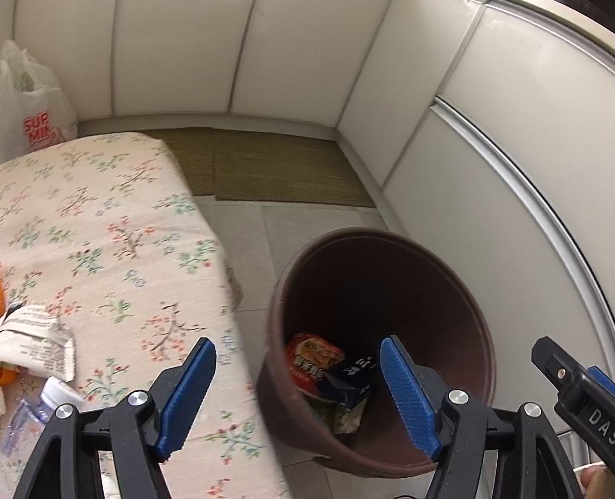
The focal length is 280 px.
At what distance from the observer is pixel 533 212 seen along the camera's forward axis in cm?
35.8

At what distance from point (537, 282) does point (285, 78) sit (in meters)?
0.886

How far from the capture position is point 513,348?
38.1cm

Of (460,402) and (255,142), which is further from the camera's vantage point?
(255,142)

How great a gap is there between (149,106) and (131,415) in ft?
3.168

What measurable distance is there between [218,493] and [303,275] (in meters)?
0.208

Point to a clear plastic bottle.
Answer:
(28, 425)

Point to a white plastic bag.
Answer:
(30,103)

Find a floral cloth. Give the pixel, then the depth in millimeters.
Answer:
(91, 230), 234 millimeters

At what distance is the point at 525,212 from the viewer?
375 mm

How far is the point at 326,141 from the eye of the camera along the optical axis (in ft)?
3.511

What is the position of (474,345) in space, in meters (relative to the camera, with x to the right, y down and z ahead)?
(0.202, 0.111, 0.277)

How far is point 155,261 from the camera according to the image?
0.242 m

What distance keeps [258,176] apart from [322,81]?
41.4 cm

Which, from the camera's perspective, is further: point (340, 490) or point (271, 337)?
point (340, 490)

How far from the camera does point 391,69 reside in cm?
67.8

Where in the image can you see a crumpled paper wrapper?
(32,345)

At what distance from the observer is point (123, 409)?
0.058 m

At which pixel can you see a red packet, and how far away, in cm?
(313, 361), 38.6 cm

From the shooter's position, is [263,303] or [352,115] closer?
[263,303]

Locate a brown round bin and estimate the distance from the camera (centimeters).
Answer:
(481, 334), 27.3 centimeters

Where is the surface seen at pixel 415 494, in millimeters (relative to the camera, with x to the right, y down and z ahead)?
(216, 465, 351)

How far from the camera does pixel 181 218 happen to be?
28.6cm
